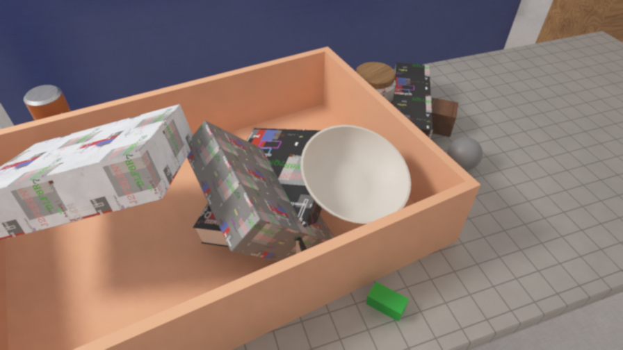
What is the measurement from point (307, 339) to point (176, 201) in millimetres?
305

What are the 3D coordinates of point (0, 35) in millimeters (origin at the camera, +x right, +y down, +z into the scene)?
(-680, -305, 935)

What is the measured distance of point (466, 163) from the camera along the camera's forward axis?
2.309 ft

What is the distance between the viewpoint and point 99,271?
584 millimetres

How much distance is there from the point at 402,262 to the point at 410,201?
12.7 cm

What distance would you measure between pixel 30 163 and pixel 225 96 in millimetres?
327

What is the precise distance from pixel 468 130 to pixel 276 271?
0.53 metres

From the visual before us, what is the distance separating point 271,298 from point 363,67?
0.47 meters

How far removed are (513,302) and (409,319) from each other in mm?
143

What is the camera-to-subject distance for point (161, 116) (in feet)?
1.77

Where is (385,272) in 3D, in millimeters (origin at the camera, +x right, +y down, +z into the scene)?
(101, 133, 583)

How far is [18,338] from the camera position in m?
0.52

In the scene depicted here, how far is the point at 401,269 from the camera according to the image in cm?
59.7

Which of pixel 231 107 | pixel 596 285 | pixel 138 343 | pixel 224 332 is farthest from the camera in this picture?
pixel 231 107

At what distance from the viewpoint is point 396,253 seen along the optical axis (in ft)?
1.84

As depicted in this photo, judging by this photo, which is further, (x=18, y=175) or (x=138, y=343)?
(x=18, y=175)

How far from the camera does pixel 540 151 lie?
0.78m

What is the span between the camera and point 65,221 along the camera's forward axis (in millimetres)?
461

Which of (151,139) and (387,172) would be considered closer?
(151,139)

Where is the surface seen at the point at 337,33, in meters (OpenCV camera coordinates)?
(0.074, -0.402, 1.214)

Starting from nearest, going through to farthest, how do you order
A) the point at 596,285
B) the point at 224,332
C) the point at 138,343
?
1. the point at 138,343
2. the point at 224,332
3. the point at 596,285

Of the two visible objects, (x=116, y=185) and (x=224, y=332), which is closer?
(x=116, y=185)

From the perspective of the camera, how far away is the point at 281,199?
1.809 feet
